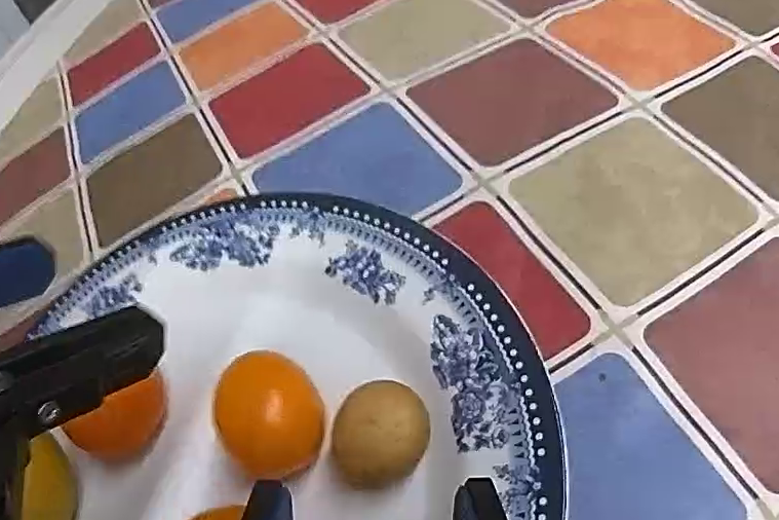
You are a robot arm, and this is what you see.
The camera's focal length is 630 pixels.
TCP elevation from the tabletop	1.8in
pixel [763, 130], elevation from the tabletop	0.0in
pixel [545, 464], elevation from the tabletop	0.6in
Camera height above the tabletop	6.7in
